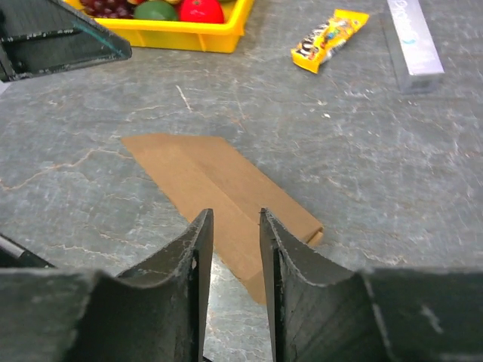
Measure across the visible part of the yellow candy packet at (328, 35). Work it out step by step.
True size ≈ 4.8 cm
Edges: (319, 26), (340, 47)
Size in pixels = √((340 - 319)² + (47 - 26)²) = 30 px
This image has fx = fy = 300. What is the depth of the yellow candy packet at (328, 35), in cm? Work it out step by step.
Distance from the camera = focal length × true size / size in pixels = 300 × 4.8 / 30 = 48.0 cm
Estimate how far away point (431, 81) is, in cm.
40.2
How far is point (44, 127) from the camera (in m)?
0.514
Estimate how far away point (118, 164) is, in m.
0.453
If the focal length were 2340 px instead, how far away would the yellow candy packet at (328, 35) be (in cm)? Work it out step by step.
Distance from the camera = focal length × true size / size in pixels = 2340 × 4.8 / 30 = 374.4 cm
